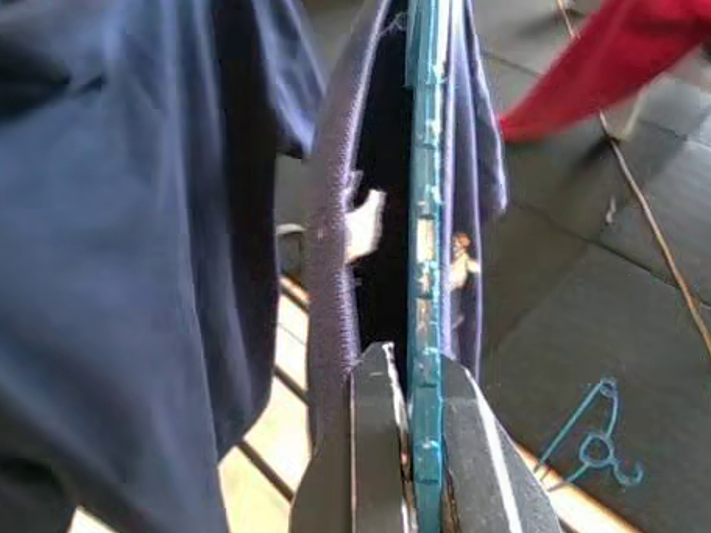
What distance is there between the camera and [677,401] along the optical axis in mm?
988

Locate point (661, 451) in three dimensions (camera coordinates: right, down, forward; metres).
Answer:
(0.456, 0.275, 0.931)

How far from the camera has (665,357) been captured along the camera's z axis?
104.6cm

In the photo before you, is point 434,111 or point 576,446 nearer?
point 434,111

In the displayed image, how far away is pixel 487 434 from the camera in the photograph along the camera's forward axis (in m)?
0.078

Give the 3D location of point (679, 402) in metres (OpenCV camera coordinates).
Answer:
(0.508, 0.214, 0.986)

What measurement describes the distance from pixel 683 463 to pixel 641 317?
0.276 metres

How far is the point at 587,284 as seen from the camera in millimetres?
1165

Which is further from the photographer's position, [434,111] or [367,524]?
[434,111]

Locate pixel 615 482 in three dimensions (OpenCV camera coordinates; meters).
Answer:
(0.373, 0.311, 0.900)

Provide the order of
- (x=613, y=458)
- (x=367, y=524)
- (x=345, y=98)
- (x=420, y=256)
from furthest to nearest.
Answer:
(x=613, y=458) > (x=345, y=98) > (x=420, y=256) > (x=367, y=524)

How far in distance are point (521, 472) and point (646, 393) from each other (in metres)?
1.041

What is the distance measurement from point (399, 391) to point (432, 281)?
0.018 meters

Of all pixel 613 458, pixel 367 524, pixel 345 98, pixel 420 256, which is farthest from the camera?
pixel 613 458

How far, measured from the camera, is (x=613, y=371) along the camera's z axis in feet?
3.364

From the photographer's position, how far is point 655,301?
113.0 centimetres

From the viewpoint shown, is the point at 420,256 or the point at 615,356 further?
the point at 615,356

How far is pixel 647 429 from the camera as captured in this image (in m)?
0.955

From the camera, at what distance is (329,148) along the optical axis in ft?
0.437

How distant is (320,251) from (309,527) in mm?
66

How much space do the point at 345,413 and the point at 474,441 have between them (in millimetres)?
17

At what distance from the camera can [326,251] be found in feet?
0.410

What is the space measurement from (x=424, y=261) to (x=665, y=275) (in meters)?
1.220
